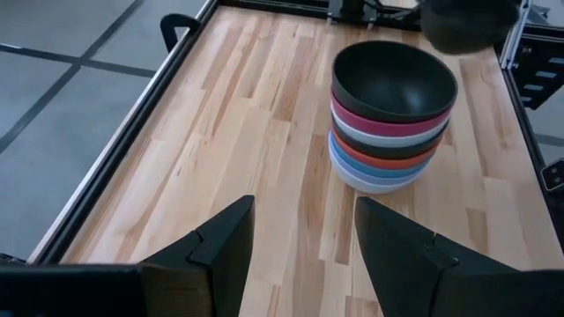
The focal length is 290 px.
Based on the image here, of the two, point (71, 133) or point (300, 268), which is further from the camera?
point (71, 133)

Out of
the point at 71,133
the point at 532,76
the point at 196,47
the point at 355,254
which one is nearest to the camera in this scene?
the point at 355,254

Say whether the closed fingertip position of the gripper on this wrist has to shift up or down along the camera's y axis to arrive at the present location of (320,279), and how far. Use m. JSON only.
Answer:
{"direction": "down", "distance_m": 0.147}

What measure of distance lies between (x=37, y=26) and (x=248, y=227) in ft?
10.048

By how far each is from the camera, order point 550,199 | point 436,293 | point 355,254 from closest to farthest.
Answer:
1. point 436,293
2. point 355,254
3. point 550,199

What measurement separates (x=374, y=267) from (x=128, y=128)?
55.3cm

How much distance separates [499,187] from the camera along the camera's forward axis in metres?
0.488

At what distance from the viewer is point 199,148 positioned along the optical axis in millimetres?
520

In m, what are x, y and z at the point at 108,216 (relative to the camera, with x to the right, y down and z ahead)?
(-0.273, 0.086, 0.442)

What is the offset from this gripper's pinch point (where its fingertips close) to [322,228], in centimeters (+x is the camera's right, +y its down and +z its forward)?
(5.0, 8.5, 33.1)

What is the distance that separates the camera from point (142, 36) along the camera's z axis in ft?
7.132

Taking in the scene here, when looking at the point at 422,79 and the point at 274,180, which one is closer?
the point at 422,79

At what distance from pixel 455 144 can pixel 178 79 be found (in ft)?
1.902

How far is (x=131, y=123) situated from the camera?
1.762 ft

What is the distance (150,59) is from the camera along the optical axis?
2015 millimetres

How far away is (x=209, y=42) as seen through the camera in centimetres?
69.6

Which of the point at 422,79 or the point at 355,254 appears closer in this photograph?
the point at 422,79

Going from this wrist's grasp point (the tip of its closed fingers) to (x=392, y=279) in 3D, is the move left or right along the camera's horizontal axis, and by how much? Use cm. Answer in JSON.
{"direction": "right", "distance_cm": 2.0}

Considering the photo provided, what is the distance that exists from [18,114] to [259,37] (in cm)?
184.3

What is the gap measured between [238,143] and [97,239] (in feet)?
0.879

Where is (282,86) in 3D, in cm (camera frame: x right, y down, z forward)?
(-0.3, -16.0, 61.6)

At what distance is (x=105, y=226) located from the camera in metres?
0.433

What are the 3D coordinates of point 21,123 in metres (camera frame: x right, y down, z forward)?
(-1.549, -0.220, 1.668)

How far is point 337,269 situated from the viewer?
407 mm

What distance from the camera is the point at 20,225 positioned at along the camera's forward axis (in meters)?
1.316

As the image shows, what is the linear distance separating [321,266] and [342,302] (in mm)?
54

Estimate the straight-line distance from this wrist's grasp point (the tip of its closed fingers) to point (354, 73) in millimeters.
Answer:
333
